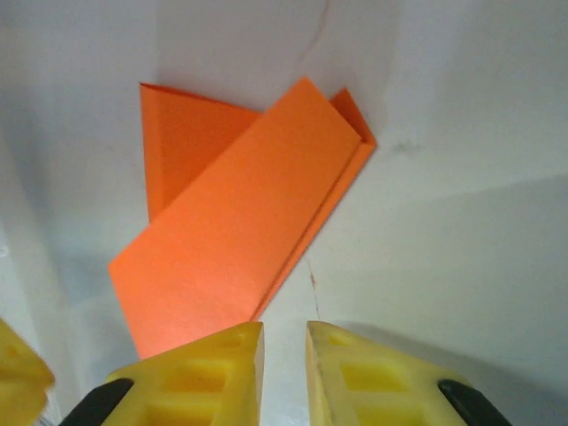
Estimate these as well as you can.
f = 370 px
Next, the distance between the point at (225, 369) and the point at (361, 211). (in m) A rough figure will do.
0.05
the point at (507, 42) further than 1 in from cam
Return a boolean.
True
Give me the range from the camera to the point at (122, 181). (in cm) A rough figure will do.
16
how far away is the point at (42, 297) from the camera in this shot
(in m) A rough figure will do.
0.30
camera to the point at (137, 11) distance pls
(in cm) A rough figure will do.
12
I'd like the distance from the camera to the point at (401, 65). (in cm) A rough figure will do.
7
